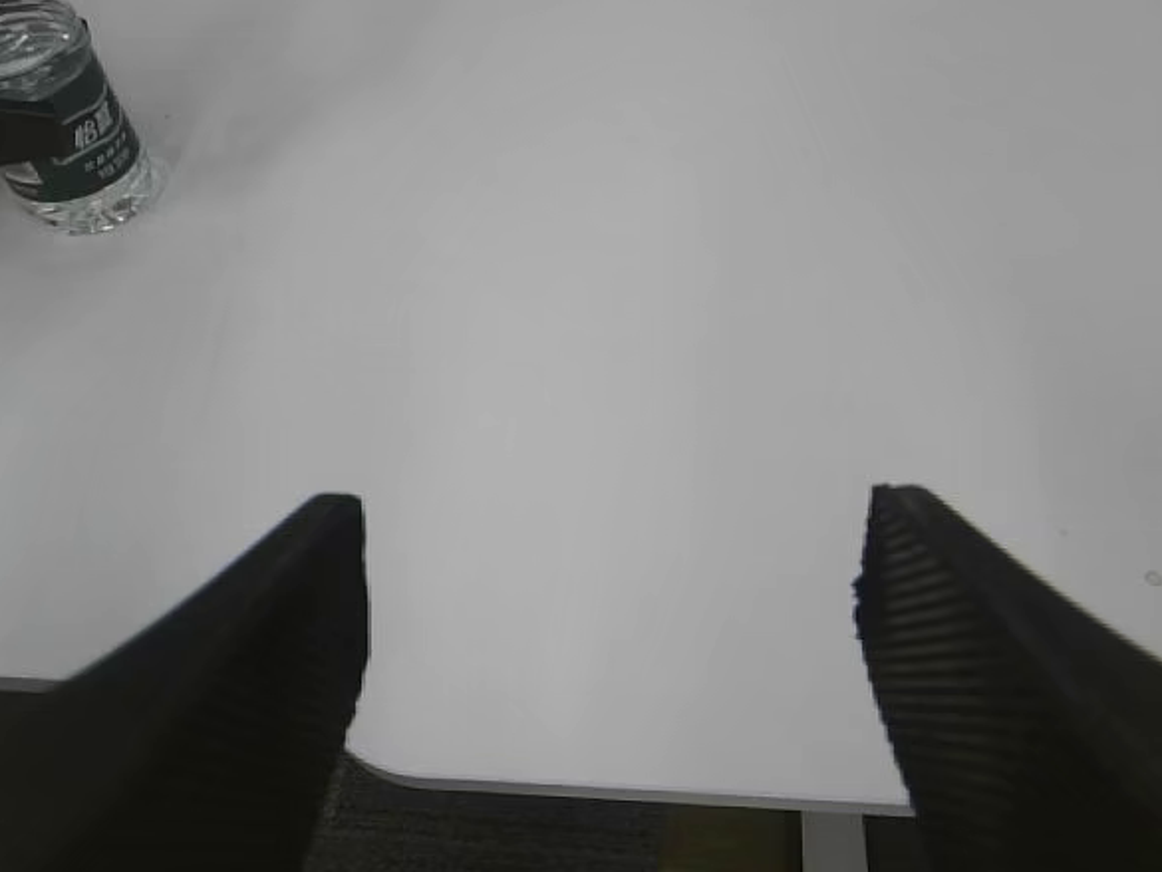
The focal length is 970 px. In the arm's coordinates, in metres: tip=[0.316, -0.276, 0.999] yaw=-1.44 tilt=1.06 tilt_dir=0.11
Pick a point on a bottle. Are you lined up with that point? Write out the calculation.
Bottle: at (68, 140)
Where the gripper would land, going straight down: (580, 868)
Gap right in the image ≈ -0.212 m
Gap up in the image ≈ 0.259 m
Image right, in the arm's axes = (cos(yaw), sin(yaw)) = (cos(-1.44), sin(-1.44)) = (0.130, -0.991)
Image up, in the arm's axes = (-sin(yaw), cos(yaw)) = (0.991, 0.130)
Move = gap right × image right + gap up × image up = -0.212 × (0.130, -0.991) + 0.259 × (0.991, 0.130) = (0.229, 0.244) m
Target = tip + move = (0.316, -0.276) + (0.229, 0.244) = (0.545, -0.032) m
Length of the move = √(0.229² + 0.244²) = 0.335 m
Lined up (within 0.02 m)? 0.335 ≥ 0.02, so no
